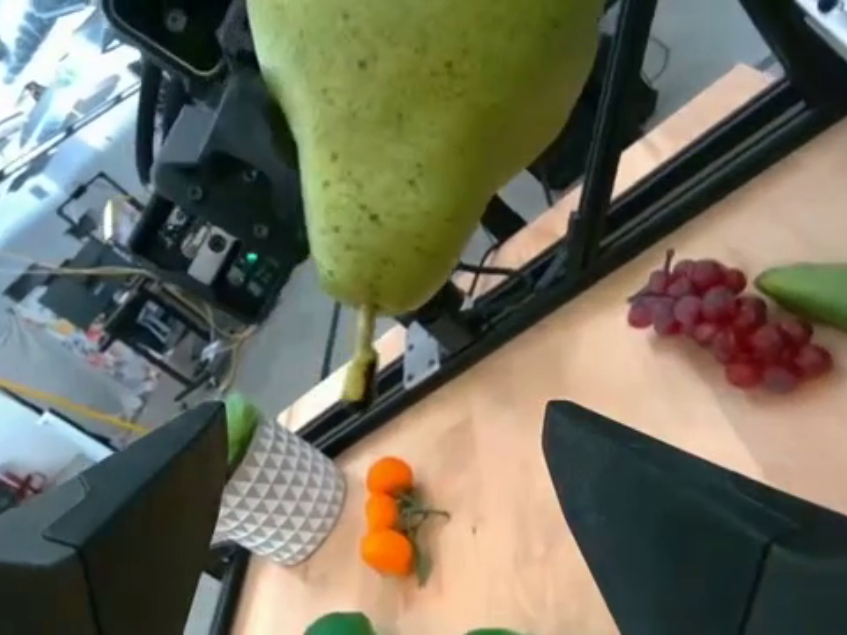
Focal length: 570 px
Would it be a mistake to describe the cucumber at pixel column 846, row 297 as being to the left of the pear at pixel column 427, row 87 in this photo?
yes
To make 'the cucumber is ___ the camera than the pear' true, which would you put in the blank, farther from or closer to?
farther from
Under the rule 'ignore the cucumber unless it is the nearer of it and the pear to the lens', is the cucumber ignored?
yes
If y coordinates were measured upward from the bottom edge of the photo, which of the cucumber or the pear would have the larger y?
the pear
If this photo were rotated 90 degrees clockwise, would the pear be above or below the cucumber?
above
